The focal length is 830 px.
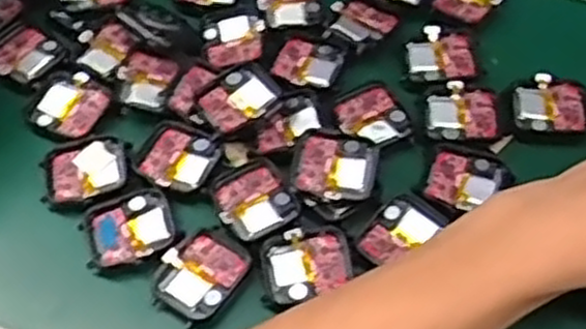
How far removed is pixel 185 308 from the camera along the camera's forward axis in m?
0.40

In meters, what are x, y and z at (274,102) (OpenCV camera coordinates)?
(-0.010, -0.033, 0.443)

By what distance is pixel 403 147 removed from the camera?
43.6cm

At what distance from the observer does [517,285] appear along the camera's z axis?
0.34m

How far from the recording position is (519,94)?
442mm

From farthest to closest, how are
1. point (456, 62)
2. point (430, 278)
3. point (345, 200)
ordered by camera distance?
point (456, 62) > point (345, 200) > point (430, 278)

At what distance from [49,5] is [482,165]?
27.3 centimetres

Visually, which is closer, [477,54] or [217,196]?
[217,196]

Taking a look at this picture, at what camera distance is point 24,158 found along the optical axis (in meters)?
0.49

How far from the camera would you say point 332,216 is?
421 mm

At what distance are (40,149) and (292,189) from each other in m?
0.16

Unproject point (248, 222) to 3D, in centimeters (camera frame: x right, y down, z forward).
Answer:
(-2.2, 2.9, 42.1)

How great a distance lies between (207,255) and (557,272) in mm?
168

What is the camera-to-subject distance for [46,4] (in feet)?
1.64

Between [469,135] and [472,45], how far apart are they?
0.212ft

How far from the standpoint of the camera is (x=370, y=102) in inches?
17.92

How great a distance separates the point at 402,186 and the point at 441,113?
0.169 ft

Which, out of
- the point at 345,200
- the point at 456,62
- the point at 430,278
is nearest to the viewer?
the point at 430,278

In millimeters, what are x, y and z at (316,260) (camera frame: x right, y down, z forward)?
(12, 47, 408)

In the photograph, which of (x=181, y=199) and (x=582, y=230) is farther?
(x=181, y=199)

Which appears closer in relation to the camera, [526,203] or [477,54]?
[526,203]

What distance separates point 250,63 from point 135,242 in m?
0.12

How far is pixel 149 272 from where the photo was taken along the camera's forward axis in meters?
0.41
